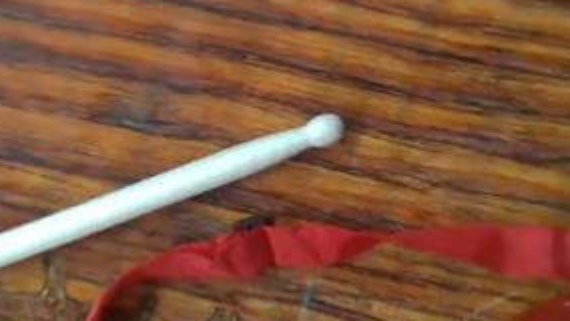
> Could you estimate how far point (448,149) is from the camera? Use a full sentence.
The distance between the lens and point (448,149) is 414 mm.
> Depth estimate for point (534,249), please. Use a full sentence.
Along the camera's viewing axis, point (534,249) is 405 mm out.
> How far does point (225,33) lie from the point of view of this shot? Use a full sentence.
The distance between the lens and point (225,33) is 425 mm.
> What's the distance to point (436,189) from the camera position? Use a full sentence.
Point (436,189) lies at roughly 415 mm from the camera.
